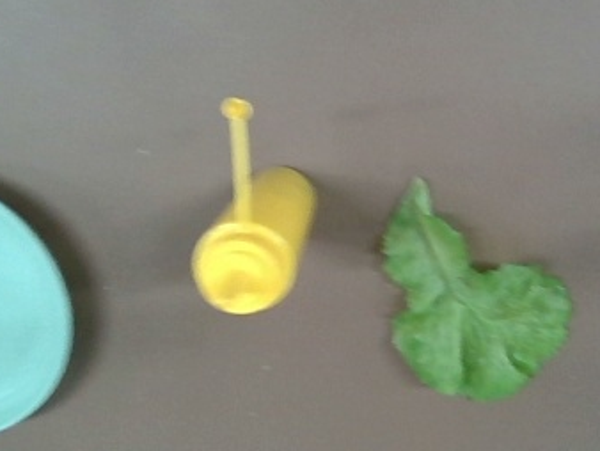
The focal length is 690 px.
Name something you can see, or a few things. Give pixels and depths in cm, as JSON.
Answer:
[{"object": "yellow squeeze bottle", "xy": [256, 251], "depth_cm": 32.8}, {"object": "ruffled green lettuce leaf", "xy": [474, 315], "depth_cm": 46.7}]

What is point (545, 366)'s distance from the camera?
1.590ft

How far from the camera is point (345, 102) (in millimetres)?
448

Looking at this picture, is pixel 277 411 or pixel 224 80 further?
pixel 277 411

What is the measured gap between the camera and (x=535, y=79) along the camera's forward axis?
1.412 ft

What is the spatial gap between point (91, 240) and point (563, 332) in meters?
0.336

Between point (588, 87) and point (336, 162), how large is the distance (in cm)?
17.2

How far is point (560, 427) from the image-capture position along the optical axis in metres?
0.497

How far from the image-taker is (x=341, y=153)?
458 millimetres

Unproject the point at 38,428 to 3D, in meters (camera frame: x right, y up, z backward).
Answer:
(-0.196, -0.154, -0.541)

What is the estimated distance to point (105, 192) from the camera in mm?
482

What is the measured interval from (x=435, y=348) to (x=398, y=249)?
0.074 metres

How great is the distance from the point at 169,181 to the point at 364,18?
0.169 metres

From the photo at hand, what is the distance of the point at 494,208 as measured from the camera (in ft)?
1.498

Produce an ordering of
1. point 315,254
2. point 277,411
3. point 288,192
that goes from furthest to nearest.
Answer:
point 277,411 > point 315,254 > point 288,192

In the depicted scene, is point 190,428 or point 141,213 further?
point 190,428

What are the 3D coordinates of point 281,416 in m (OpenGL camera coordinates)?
(-0.013, -0.143, -0.518)

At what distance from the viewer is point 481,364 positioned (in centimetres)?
47.7
